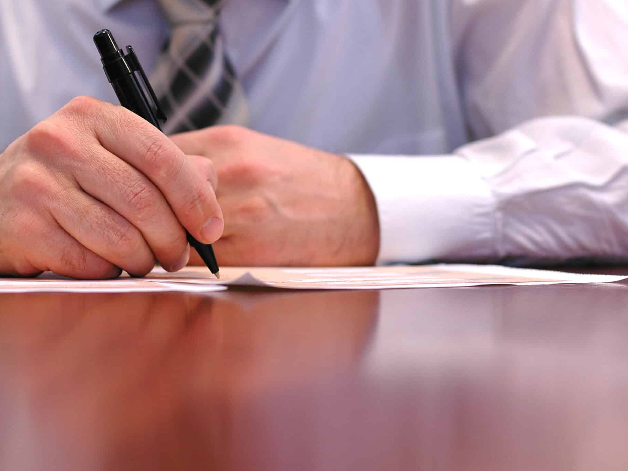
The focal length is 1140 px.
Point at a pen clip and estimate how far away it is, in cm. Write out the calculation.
Location: (144, 83)
Opposite edges: (126, 46), (163, 121)
Size in the image = √((163 − 126)² + (121 − 46)²) = 84 px
True size ≈ 4.1 cm
Depth = focal length × true size ÷ size in the image = 1140 × 4.1 ÷ 84 = 55.6 cm
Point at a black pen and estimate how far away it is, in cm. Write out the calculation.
Location: (140, 105)
Opposite edges: (105, 29), (219, 277)
Size in the image = √((219 − 105)² + (277 − 29)²) = 273 px
True size ≈ 13.2 cm
Depth = focal length × true size ÷ size in the image = 1140 × 13.2 ÷ 273 = 55.1 cm
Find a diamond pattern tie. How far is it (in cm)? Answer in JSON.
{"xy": [196, 36], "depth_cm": 80.6}
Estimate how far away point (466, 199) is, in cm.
68.2
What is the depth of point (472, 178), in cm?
69.7
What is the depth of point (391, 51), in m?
0.93
